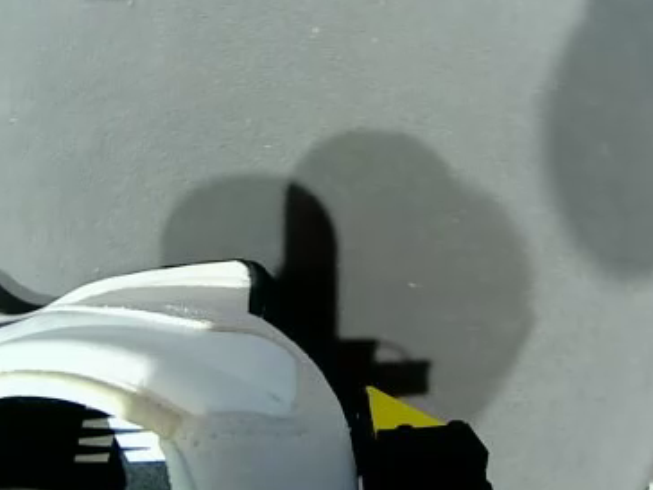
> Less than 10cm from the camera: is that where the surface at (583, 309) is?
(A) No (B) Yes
(A)
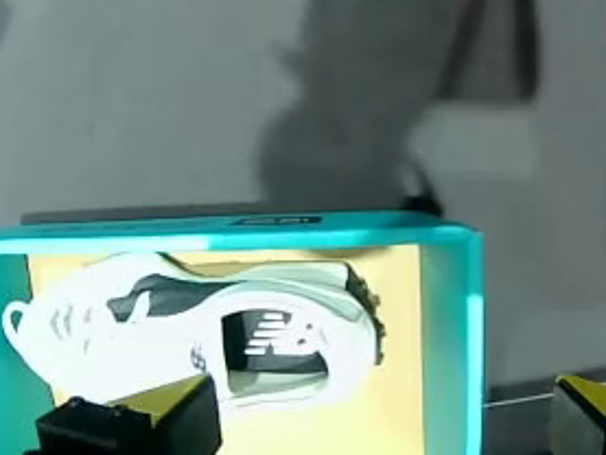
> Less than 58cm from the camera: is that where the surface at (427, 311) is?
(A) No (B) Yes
(B)
